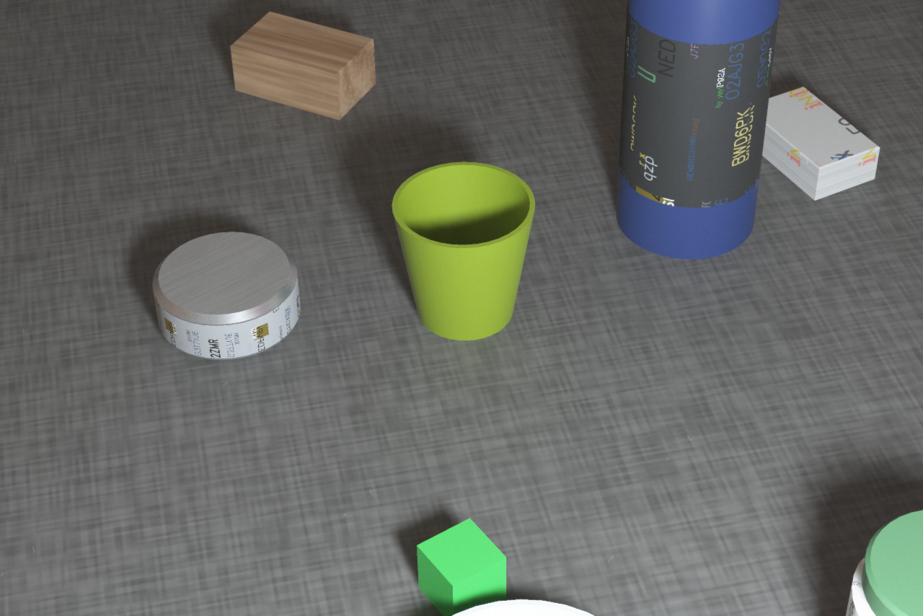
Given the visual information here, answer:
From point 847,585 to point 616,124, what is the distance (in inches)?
16.62

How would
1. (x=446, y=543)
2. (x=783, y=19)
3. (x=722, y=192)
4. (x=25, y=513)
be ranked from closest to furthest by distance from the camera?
(x=446, y=543) < (x=25, y=513) < (x=722, y=192) < (x=783, y=19)

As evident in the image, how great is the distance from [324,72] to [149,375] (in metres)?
0.279

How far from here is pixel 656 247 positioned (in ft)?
3.562

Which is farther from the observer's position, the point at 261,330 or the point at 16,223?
the point at 16,223

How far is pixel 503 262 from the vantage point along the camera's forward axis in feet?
3.246

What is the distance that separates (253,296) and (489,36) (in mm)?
367

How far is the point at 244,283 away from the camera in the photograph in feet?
3.340

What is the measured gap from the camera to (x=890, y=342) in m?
1.023

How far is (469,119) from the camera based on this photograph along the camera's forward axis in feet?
3.956

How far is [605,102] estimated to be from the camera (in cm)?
121.9

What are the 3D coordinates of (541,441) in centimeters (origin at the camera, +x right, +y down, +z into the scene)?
(4.4, 7.4, 96.5)

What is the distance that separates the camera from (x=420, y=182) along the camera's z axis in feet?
3.360

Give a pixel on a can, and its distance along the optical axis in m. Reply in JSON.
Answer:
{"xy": [226, 296], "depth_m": 1.010}

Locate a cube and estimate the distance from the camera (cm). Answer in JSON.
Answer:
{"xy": [461, 569], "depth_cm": 85.3}

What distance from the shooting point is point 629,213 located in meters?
1.089

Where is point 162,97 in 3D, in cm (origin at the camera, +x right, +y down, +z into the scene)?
(-21.1, -14.8, 123.2)

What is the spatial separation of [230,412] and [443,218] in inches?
6.86

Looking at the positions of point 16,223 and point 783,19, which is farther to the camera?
point 783,19
